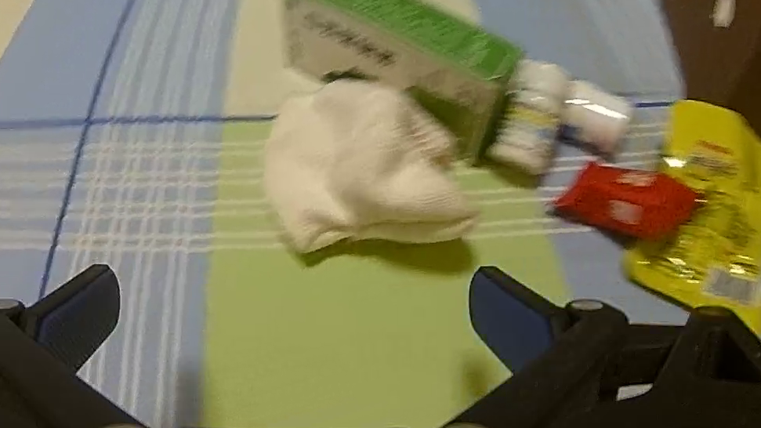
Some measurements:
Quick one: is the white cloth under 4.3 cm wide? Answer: no
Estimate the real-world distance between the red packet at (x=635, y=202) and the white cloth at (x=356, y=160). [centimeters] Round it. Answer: about 12 cm
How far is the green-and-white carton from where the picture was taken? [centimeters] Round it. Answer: about 26 cm
